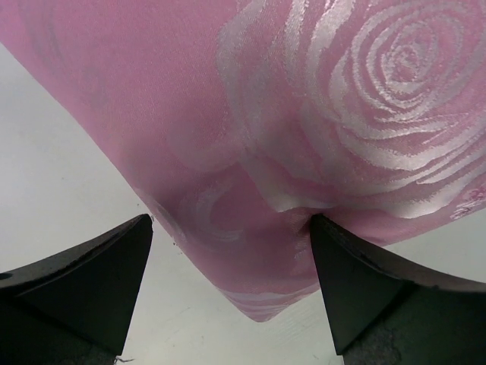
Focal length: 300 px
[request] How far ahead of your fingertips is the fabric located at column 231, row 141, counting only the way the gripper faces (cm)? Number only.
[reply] 1.9
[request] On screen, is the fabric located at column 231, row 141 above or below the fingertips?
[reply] above
